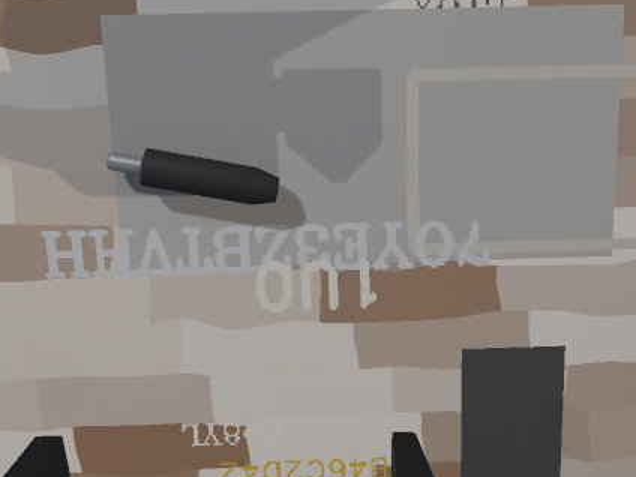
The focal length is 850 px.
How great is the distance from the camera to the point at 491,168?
26.4 cm

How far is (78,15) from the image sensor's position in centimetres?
25.8

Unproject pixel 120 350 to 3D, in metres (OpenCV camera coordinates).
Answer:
(-0.064, 0.036, 0.278)

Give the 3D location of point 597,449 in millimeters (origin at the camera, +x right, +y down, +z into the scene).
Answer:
(95, 71, 282)

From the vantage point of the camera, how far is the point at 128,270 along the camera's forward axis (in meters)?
0.273

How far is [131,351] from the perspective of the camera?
10.94 inches

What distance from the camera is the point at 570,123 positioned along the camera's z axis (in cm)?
26.1

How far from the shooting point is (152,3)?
257 mm

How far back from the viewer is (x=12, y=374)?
0.280m

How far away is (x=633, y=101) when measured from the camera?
25.9 centimetres
